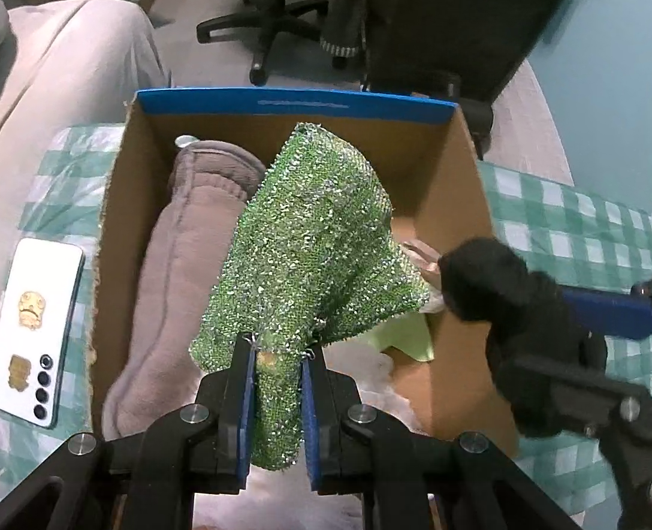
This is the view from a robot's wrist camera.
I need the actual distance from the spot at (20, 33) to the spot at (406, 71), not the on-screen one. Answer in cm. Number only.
114.4
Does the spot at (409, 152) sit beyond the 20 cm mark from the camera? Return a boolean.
true
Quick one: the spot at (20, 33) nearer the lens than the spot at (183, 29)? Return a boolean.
true
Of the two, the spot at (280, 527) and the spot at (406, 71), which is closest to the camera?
spot at (280, 527)
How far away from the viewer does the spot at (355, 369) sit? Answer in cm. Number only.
18.3
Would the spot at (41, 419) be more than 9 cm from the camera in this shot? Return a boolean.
true
